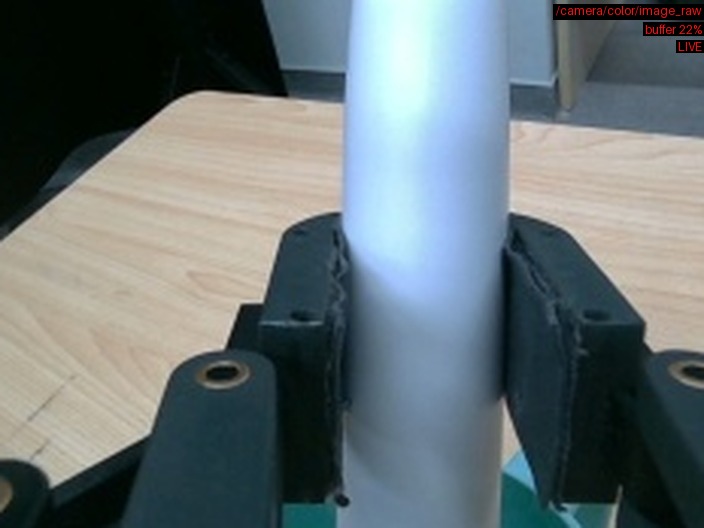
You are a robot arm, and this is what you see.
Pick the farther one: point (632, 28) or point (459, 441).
Point (632, 28).
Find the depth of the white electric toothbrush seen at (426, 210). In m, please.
Around 0.088m.
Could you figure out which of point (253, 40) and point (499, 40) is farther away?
Point (253, 40).
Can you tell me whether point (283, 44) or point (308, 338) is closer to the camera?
Point (308, 338).
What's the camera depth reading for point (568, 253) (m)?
Around 0.089m.
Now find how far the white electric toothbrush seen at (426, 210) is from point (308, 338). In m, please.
Around 0.026m.
